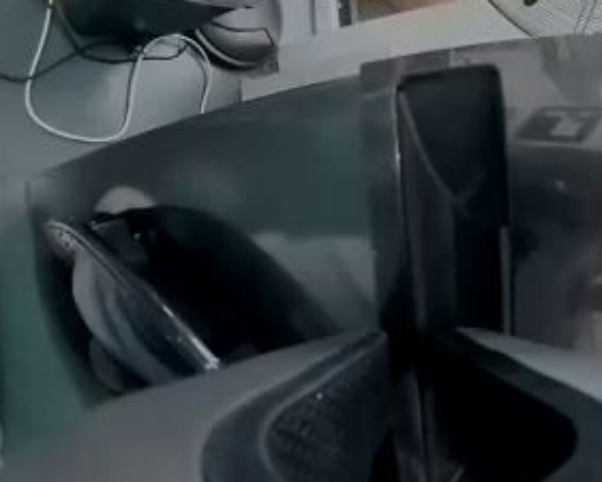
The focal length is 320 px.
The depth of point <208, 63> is 83.7cm.
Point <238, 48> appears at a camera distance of 87.9cm.
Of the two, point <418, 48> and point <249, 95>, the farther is point <249, 95>.
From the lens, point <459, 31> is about 65.4cm away.
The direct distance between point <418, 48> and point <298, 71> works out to 36.3cm.
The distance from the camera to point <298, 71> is 90.0cm.
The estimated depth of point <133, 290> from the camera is 17.4cm.
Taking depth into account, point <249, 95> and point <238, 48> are 14.3cm apart.
